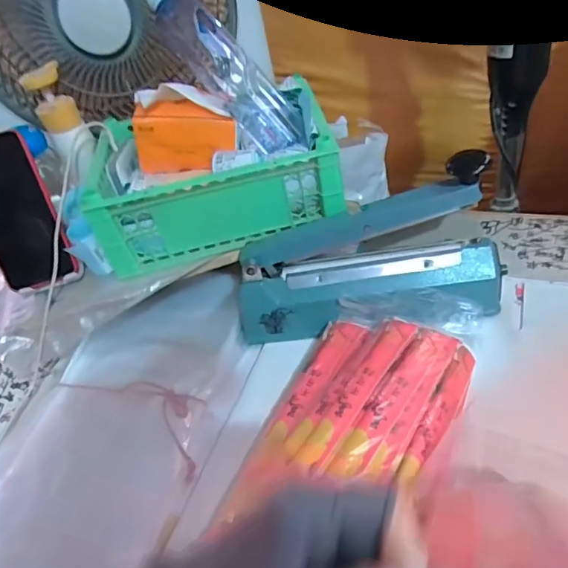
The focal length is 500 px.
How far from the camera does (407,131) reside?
95.7 centimetres

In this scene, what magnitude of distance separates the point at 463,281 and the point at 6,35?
66.6cm

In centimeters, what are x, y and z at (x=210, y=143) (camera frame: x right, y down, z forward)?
(-8.7, -16.7, 61.2)

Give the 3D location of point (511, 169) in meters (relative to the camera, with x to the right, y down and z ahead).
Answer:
(0.315, -0.157, 0.678)

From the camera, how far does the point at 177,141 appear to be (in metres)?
0.607

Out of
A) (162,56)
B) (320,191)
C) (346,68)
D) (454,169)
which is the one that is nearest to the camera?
(454,169)

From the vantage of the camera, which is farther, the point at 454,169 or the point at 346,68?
the point at 346,68

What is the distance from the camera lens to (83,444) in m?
0.536

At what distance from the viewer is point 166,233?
589mm

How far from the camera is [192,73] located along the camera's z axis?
62.8 cm

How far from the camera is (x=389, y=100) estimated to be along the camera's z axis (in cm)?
94.7

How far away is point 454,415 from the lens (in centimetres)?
47.1

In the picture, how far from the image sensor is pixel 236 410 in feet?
1.808

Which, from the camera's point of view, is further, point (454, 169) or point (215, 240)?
point (215, 240)

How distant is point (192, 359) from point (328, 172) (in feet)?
0.869

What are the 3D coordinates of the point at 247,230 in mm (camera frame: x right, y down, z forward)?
(-43, -64, 608)

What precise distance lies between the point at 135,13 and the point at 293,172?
286 millimetres

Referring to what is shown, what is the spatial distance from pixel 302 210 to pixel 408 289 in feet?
0.506

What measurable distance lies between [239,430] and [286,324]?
0.136m

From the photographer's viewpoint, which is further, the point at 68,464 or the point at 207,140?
the point at 207,140

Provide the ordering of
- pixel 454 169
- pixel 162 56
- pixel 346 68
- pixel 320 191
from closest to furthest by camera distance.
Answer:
pixel 454 169
pixel 320 191
pixel 162 56
pixel 346 68

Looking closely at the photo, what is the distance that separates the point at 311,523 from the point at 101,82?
62.8 centimetres

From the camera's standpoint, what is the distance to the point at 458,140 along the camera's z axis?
0.935 meters
